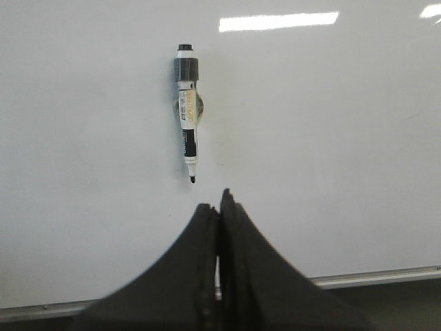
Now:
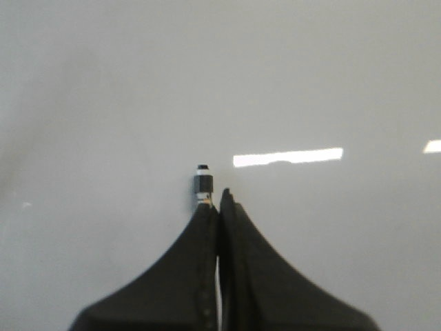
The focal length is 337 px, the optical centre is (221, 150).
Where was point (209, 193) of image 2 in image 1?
[193, 82]
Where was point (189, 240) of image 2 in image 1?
on the gripper
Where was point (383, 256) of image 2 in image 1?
[388, 151]
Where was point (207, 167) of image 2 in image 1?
[190, 48]
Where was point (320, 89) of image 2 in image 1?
out of view
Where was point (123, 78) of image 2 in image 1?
out of view
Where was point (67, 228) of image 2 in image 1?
[23, 121]
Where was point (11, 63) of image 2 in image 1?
out of view
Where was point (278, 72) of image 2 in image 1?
out of view
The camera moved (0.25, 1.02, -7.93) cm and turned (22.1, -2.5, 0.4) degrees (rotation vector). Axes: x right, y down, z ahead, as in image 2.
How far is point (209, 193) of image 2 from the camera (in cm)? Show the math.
Match in image 1: (193, 82)
Lens distortion: small
Without the rotation = (193, 82) rotated by (-22.1, 2.5, -0.4) degrees = (208, 214)
Shift in y = 214 - 193 = 21 px
Pixels from centre = 214 - 150 = 64 px
Depth = (focal length * move down - pixels from centre * move ahead) / shift = (337 * 1.02 - 64 * (-7.93)) / 21 = (343.74 - (-507.52)) / 21 = 851.26 / 21 = 40.5 cm
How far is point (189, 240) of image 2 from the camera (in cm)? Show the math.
Match in image 1: it moves with the camera, so can't triangulate
Estimated depth ~ 9.5 cm
